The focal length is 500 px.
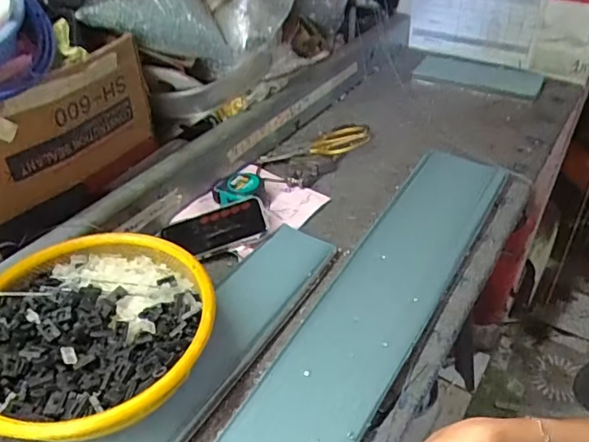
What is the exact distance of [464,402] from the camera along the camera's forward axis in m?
1.429

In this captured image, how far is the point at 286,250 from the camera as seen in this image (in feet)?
2.138

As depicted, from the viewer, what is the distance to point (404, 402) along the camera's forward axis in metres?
0.502

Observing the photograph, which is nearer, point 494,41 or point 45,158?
point 45,158

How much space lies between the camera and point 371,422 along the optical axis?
0.479m

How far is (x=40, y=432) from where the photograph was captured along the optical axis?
40.0 centimetres

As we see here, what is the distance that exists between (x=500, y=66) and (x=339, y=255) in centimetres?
64.4

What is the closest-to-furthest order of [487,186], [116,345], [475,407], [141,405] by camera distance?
1. [141,405]
2. [116,345]
3. [487,186]
4. [475,407]

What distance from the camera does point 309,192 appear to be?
77.3 centimetres

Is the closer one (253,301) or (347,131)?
(253,301)

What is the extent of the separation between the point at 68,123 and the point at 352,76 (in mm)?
573

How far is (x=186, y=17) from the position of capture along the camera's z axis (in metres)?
0.773

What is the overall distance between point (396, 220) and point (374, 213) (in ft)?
0.185

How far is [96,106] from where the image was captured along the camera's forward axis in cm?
67.9

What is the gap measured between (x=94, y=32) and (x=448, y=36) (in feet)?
2.450

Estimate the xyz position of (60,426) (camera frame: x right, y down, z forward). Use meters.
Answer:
(-0.185, 0.163, 0.402)

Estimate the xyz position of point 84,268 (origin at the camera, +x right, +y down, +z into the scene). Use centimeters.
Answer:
(-23.2, 5.3, 55.9)

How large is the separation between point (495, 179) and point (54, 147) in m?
0.628

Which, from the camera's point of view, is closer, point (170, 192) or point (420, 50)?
point (170, 192)

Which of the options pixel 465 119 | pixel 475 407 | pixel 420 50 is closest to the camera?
pixel 465 119

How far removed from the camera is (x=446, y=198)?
2.362 feet

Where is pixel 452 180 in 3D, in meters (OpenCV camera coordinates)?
(0.237, -0.060, 0.739)

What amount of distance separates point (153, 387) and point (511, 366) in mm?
1379
